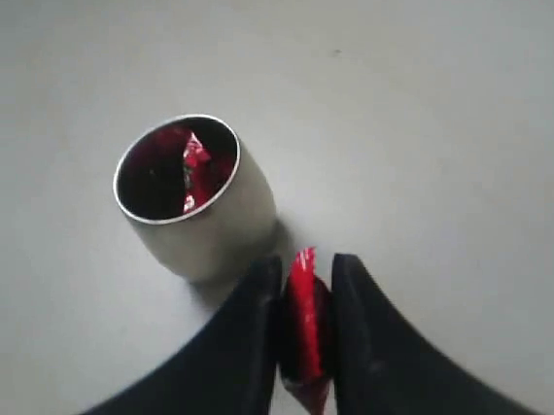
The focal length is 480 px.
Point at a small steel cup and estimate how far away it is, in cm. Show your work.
Position in the image: (208, 244)
Edge pixels: (141, 237), (254, 162)
Span in the image = √((254 − 141)² + (237 − 162)²) = 136 px
True span ≈ 6.7 cm
Depth = focal length × true span ÷ span in the image = 480 × 6.7 ÷ 136 = 23.6 cm
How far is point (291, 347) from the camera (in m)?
0.10
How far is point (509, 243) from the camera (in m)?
0.26
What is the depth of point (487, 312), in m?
0.24
